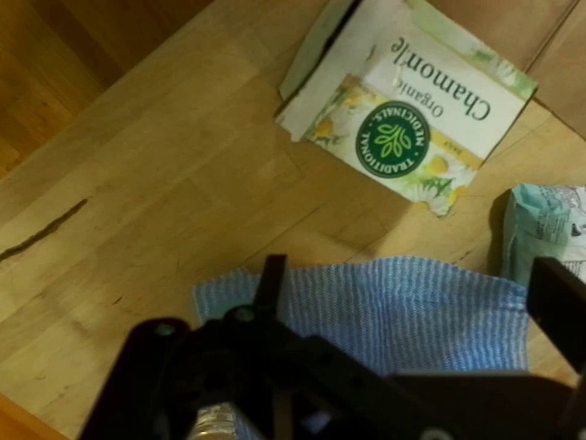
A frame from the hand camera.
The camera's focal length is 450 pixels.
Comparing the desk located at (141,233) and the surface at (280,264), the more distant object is the desk located at (141,233).
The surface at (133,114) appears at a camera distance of 28.0 centimetres.
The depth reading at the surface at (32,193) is 29.6 centimetres.
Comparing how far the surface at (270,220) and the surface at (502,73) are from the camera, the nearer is the surface at (502,73).
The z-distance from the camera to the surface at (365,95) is 17.7 centimetres.
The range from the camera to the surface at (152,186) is 29.7 centimetres.
